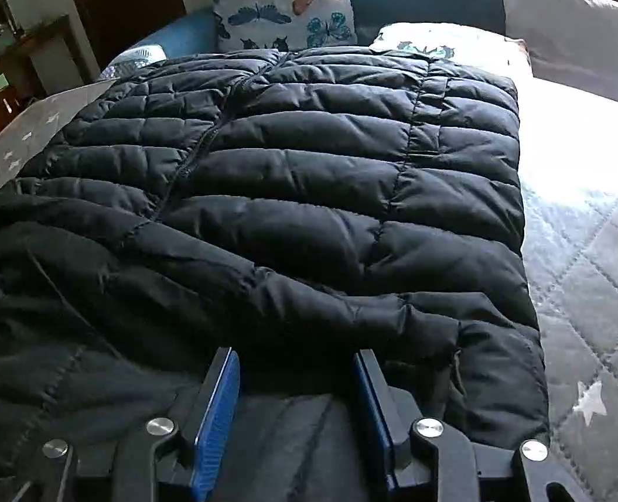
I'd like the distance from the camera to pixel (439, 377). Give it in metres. 0.118m
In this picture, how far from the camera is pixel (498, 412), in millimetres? 103mm
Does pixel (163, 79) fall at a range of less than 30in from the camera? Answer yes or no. yes
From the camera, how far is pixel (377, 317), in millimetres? 130mm
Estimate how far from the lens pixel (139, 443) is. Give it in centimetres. 7.0cm
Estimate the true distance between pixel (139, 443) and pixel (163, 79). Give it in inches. 14.2in
